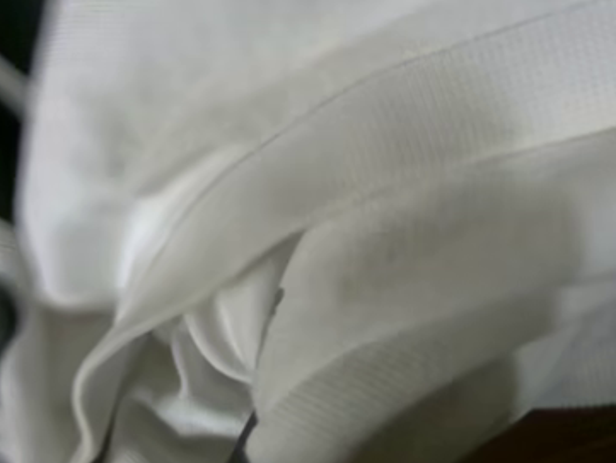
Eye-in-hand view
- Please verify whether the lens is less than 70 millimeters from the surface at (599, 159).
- Nope
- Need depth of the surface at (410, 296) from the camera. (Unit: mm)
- The depth is 96 millimeters.
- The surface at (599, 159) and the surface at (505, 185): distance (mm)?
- About 17 millimeters, straight-line.
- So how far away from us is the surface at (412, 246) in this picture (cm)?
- Maybe 9.9 centimeters.
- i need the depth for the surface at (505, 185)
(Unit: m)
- It's roughly 0.099 meters from the lens.
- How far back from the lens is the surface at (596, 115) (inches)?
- That's 3.8 inches.
